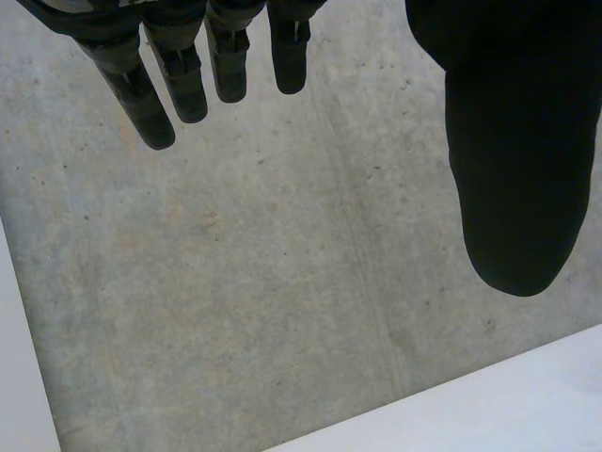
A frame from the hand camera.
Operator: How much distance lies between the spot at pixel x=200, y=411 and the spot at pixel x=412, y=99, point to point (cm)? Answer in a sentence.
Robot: The spot at pixel x=412, y=99 lies at a distance from the spot at pixel x=200, y=411 of about 69.2 cm.
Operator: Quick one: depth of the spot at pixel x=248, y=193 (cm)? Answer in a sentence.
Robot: In this image, the depth of the spot at pixel x=248, y=193 is roughly 66.2 cm.
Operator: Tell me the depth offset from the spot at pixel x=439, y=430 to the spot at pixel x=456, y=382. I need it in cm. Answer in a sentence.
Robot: Measured from the camera, the spot at pixel x=456, y=382 sits behind the spot at pixel x=439, y=430 by 12.6 cm.
